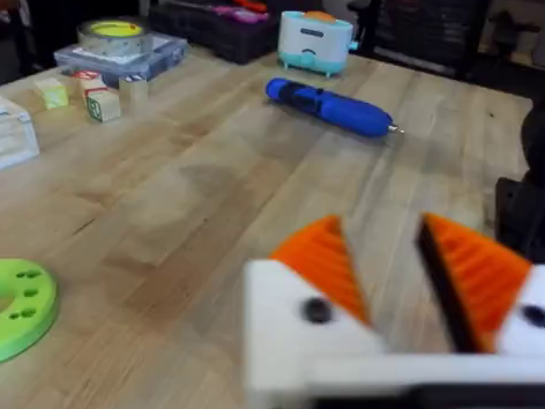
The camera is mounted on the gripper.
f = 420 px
Question: I'd like the distance from the camera to the table at 251,181.
Answer: 49.8 cm

Question: I'd like the distance from the camera to pixel 166,362.
Answer: 30.4 cm

Question: I'd like the distance from the camera to pixel 430,166.
Answer: 57.4 cm

Question: I'd like the distance from the camera to pixel 458,307.
Answer: 12.3 cm

Question: I'd like the distance from the camera to pixel 305,106.
Answer: 64.2 cm

